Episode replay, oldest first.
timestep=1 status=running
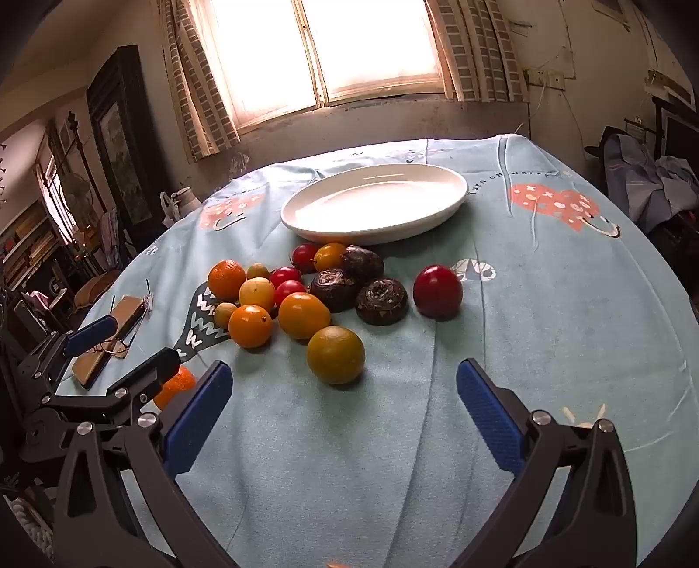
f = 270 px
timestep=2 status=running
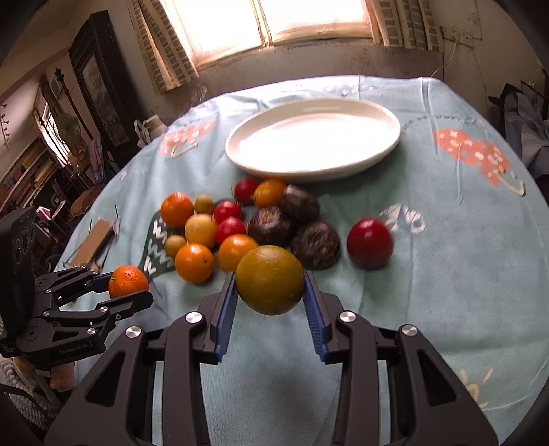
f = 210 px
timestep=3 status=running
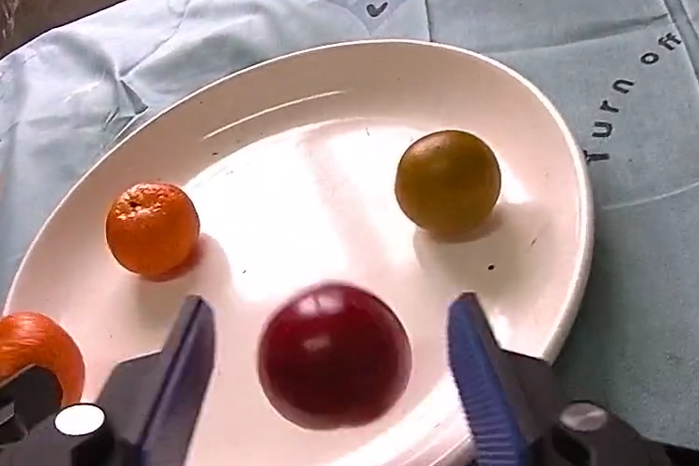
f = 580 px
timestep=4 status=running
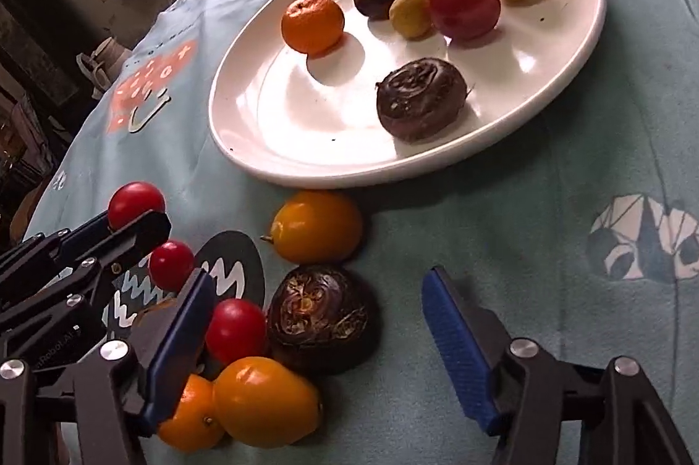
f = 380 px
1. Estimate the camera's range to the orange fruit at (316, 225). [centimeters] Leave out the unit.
15.0
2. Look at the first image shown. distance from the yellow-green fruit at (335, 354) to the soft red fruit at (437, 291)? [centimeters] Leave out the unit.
8.5
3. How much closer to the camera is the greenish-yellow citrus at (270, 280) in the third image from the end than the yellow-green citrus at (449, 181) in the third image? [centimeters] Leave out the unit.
9.8
